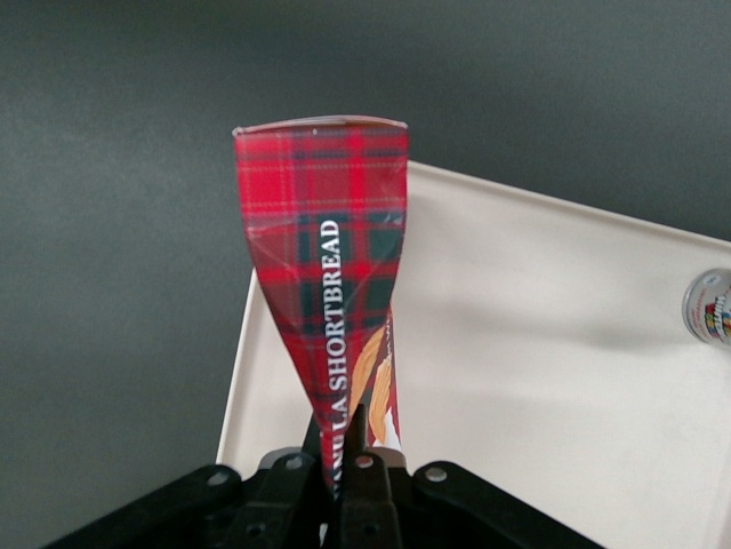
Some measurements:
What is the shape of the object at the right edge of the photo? It is cylindrical.
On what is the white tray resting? A dark grey surface.
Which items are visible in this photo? A red plaid shortbread package, a white tray, a partly visible can and a black gripper are visible on a dark surface.
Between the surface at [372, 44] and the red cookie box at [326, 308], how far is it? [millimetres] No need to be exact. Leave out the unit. 217
